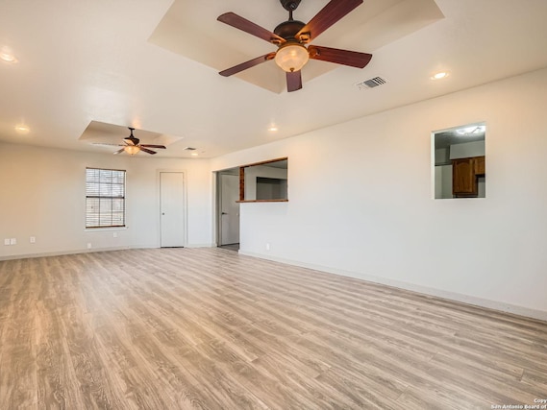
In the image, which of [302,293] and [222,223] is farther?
[222,223]

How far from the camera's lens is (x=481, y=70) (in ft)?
9.39

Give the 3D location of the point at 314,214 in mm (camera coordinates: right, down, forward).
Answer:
(782, 183, 5044)

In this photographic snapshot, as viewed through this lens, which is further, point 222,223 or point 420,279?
point 222,223

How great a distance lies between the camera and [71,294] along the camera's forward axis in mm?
3546

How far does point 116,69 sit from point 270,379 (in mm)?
3207

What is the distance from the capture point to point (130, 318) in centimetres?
278

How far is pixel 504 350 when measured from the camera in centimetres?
222

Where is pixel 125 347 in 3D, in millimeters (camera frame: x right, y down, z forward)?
(-1259, 1208, 2210)

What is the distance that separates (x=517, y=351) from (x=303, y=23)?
321 cm

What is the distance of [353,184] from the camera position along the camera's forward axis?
4448 millimetres

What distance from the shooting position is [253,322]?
8.95 feet

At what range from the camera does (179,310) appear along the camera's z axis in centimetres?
301

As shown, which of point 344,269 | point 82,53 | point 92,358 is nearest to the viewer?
point 92,358

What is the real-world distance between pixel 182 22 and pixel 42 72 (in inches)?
66.0

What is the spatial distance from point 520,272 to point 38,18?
5.10 m

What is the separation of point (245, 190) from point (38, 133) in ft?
14.6

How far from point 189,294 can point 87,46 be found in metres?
2.97

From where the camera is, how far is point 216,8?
7.30 feet

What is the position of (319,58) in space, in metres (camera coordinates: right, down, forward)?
(0.38, -1.23, 2.21)

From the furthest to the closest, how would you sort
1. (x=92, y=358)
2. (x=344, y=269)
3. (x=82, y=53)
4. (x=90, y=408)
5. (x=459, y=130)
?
(x=344, y=269)
(x=459, y=130)
(x=82, y=53)
(x=92, y=358)
(x=90, y=408)

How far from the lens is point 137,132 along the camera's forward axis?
6.06 metres
